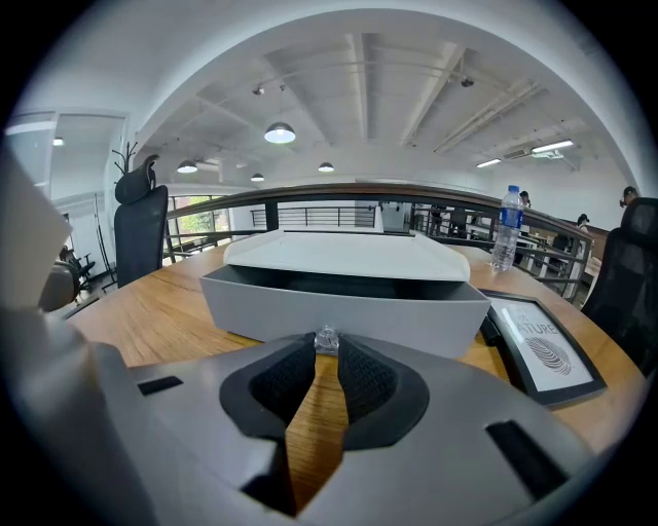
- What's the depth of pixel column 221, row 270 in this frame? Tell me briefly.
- Pixel column 221, row 270 appears at a camera distance of 146 mm.
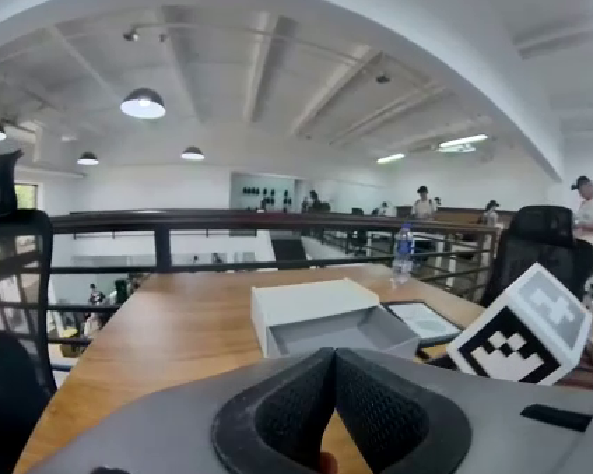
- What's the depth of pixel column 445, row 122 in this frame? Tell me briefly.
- Pixel column 445, row 122 appears at a camera distance of 3919 mm.
